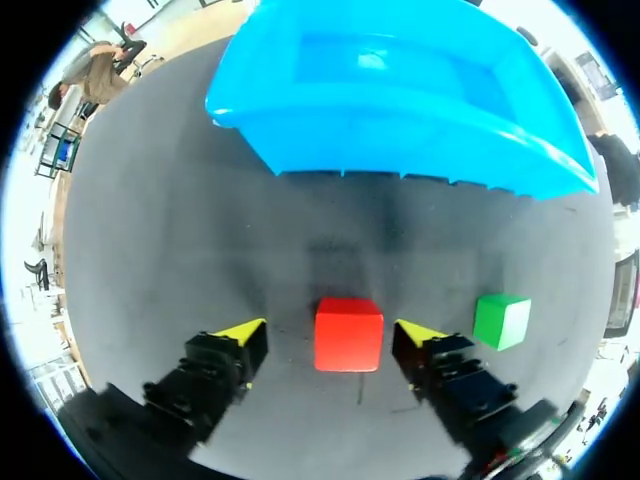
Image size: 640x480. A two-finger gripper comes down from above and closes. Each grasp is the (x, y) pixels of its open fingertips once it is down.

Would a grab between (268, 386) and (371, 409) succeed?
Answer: No

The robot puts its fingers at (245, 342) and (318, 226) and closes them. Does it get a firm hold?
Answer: No

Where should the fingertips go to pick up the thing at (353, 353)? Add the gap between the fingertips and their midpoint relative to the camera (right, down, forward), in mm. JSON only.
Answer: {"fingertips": [[297, 326], [392, 327]], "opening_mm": 50, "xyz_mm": [8, 44, 104]}

